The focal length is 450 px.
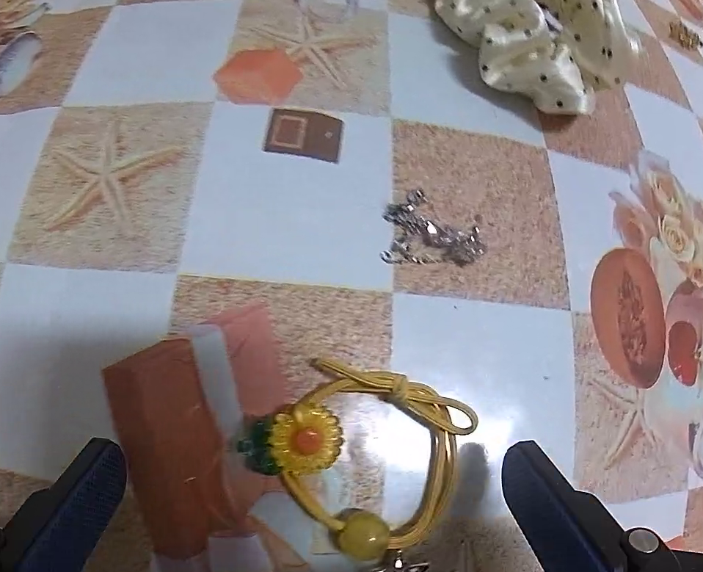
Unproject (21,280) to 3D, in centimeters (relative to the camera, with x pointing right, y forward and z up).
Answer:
(-10.5, 11.7, 0.3)

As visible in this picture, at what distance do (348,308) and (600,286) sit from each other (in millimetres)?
94

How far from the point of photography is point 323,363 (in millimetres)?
124

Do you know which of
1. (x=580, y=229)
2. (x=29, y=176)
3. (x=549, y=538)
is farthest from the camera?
(x=580, y=229)

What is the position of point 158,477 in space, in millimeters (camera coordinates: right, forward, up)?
(-52, 108, -52)

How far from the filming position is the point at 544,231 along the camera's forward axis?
150 millimetres

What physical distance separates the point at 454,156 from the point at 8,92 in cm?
18.4

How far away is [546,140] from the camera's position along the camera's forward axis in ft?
0.542

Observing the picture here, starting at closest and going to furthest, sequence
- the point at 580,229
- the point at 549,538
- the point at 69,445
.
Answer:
the point at 549,538 < the point at 69,445 < the point at 580,229

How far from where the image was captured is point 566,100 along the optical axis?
0.492 ft

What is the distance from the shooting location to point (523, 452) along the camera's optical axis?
0.100 m

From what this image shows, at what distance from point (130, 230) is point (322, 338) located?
68 millimetres

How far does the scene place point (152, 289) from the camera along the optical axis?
0.406ft

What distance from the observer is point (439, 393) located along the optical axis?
0.127 m

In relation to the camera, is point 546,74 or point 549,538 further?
point 546,74

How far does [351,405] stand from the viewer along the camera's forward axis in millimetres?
122

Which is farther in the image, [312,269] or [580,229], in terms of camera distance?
[580,229]

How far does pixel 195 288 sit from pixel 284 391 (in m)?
0.039

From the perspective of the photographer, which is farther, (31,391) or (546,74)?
(546,74)

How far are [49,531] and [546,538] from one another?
0.332ft

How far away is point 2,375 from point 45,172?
0.072 m

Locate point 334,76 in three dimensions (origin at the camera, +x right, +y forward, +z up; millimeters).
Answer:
(-5, 158, 79)

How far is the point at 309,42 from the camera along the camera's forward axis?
0.536ft
